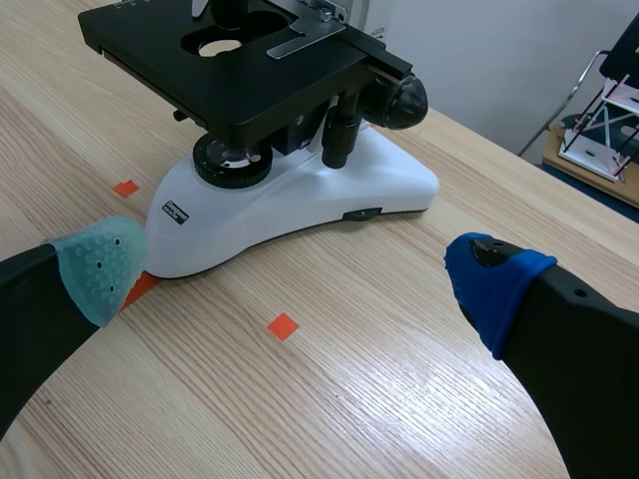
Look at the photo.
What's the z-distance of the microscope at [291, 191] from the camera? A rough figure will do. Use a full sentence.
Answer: The z-distance from the camera to the microscope at [291, 191] is 34 centimeters.
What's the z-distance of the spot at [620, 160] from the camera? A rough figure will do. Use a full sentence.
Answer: The z-distance from the camera to the spot at [620, 160] is 102 centimeters.
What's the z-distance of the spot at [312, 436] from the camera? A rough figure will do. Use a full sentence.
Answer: The z-distance from the camera to the spot at [312, 436] is 28 centimeters.
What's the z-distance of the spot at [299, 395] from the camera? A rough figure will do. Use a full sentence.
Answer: The z-distance from the camera to the spot at [299, 395] is 30 centimeters.
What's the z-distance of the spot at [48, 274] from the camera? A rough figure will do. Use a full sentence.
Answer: The z-distance from the camera to the spot at [48, 274] is 8 centimeters.
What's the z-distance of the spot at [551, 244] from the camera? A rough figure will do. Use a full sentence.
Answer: The z-distance from the camera to the spot at [551, 244] is 44 centimeters.
